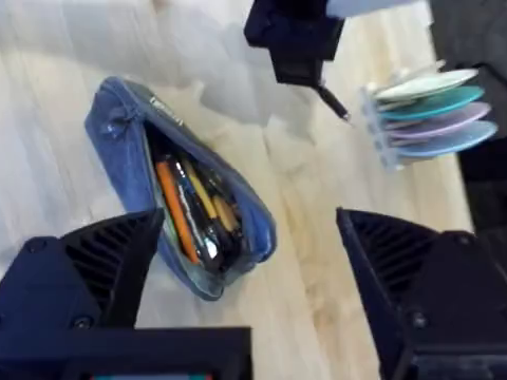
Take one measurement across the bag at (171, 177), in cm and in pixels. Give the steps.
Physical span ~ 23.4 cm
Edge pixels: (100, 85), (246, 273)
Span in pixels = sqrt((246 - 100)**2 + (273 - 85)**2) = 238 px
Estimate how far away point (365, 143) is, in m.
0.529
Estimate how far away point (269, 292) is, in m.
0.462
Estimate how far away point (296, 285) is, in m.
0.477
